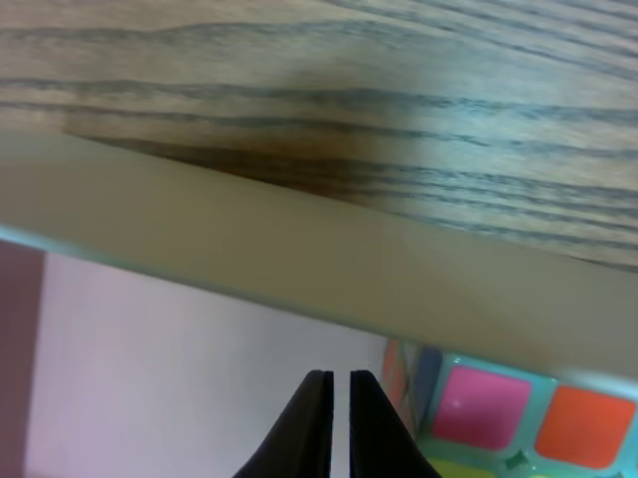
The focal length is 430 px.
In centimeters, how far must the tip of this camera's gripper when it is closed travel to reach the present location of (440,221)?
6.4

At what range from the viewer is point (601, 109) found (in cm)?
11.9

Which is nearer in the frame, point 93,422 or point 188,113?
point 188,113

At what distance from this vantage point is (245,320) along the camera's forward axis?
0.462 ft

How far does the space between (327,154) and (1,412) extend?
0.482 ft

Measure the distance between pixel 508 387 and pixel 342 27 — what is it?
0.104m

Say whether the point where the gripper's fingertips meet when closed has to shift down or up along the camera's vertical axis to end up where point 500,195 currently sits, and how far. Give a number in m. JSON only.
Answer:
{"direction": "up", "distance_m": 0.047}

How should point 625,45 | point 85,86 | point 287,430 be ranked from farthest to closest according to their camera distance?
point 85,86 > point 625,45 > point 287,430

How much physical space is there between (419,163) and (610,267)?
66mm

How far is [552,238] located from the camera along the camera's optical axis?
12.7cm

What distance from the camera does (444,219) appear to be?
0.131m

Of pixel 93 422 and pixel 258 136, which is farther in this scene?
pixel 93 422

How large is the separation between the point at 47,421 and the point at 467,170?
6.71 inches

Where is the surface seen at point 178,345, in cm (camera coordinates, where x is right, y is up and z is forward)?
(-4.7, -3.6, 14.6)

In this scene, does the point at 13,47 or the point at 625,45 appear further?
the point at 13,47

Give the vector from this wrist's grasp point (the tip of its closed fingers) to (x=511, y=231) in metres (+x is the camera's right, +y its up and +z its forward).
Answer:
(0.055, 0.037, 0.034)

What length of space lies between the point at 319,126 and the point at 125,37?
2.60 inches

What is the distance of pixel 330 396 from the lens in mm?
90

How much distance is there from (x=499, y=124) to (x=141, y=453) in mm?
164

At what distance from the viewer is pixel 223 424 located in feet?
0.492

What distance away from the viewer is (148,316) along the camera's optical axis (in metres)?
0.145

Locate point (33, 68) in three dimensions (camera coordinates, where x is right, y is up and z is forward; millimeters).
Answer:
(-91, 54, 139)

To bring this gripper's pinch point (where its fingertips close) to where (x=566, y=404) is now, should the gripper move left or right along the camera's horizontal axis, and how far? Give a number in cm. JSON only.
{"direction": "right", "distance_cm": 4.3}

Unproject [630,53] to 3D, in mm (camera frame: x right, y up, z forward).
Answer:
(87, 52, 116)

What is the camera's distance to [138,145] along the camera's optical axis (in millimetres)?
139

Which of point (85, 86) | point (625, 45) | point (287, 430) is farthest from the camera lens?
point (85, 86)

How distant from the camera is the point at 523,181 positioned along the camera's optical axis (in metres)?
0.125
